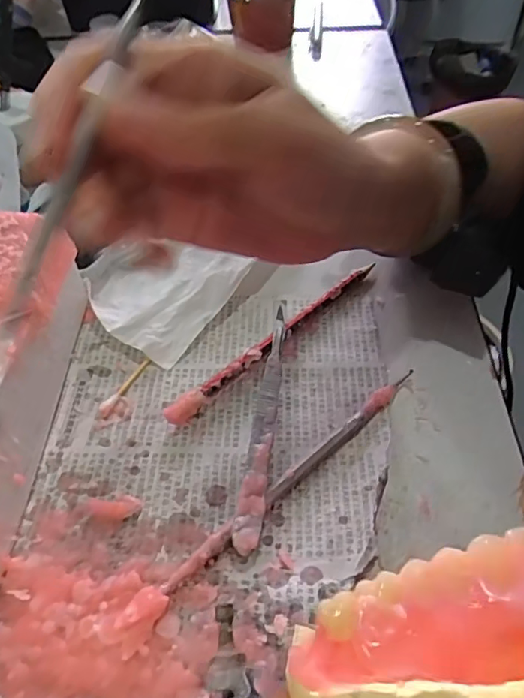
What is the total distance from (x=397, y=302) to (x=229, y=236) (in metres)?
0.140

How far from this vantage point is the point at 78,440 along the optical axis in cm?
26.2

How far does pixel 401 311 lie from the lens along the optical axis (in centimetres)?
31.7

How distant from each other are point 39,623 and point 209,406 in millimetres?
118

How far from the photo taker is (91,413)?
0.271 metres

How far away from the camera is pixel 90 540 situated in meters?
0.230

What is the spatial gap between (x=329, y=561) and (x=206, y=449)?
7.7 centimetres

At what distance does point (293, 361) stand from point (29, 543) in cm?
15.2

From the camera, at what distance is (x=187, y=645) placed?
20.1 cm

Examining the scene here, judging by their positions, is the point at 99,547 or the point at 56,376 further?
the point at 56,376

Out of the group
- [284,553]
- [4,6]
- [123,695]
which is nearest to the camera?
[123,695]

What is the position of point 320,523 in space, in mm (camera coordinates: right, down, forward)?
(25, 75, 231)

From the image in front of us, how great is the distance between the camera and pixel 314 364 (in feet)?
0.948

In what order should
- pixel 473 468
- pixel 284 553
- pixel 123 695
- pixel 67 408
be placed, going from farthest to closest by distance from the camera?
pixel 67 408, pixel 473 468, pixel 284 553, pixel 123 695

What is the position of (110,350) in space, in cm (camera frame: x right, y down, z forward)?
(-8.5, 0.1, 29.9)

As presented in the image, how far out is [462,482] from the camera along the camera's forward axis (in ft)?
0.798

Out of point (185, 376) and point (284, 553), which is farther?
point (185, 376)

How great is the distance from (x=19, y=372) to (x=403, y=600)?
19.4cm

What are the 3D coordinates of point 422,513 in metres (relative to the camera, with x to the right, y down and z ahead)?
(0.070, 0.072, 0.233)

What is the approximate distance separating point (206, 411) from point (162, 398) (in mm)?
25

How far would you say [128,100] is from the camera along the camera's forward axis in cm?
16.0

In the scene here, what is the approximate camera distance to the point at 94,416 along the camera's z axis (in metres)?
0.269
